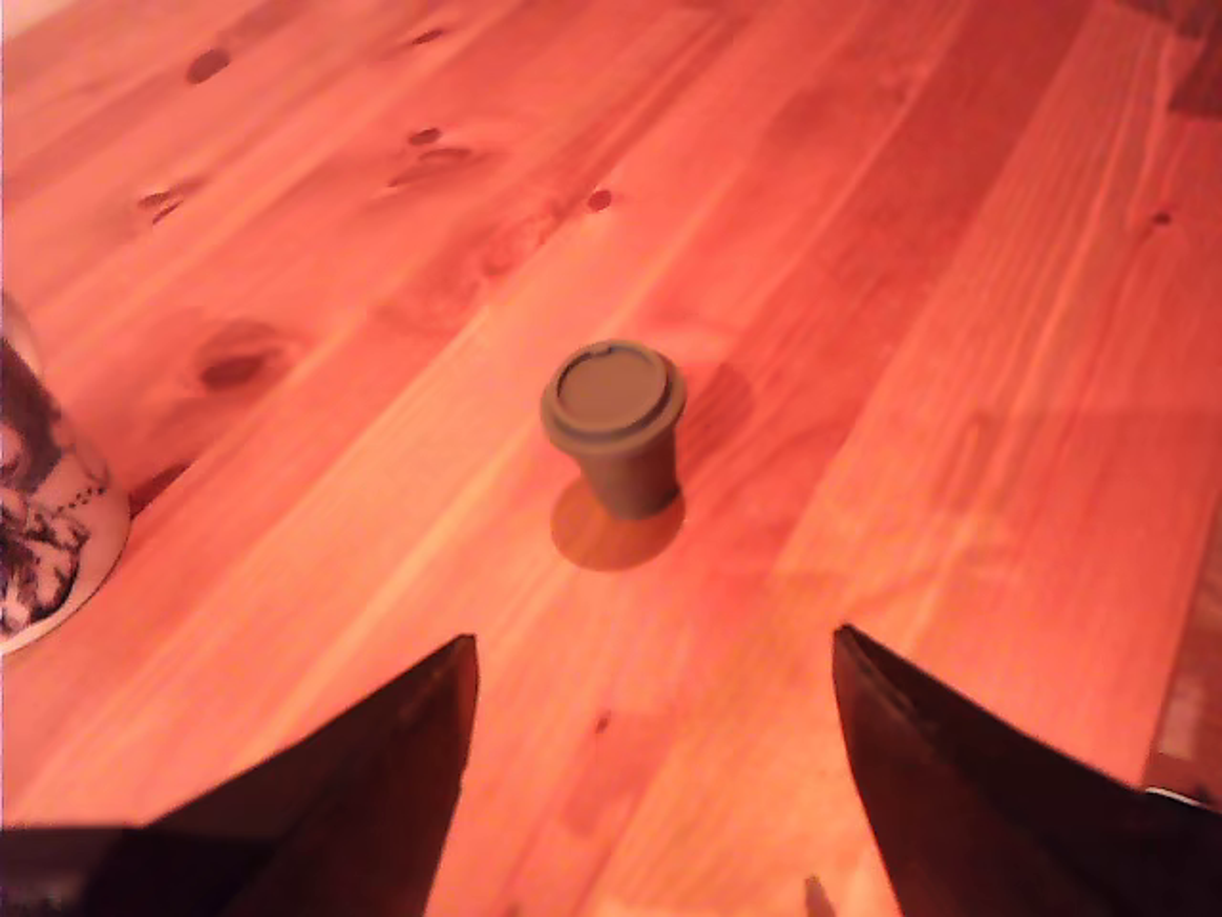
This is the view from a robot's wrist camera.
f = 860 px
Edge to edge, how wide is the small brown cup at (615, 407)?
Looks like 3.1 centimeters.

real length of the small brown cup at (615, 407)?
around 4.6 centimeters

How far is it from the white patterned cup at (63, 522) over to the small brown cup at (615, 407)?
Approximately 15.8 centimeters.

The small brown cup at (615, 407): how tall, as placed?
It's 4.2 centimeters tall.

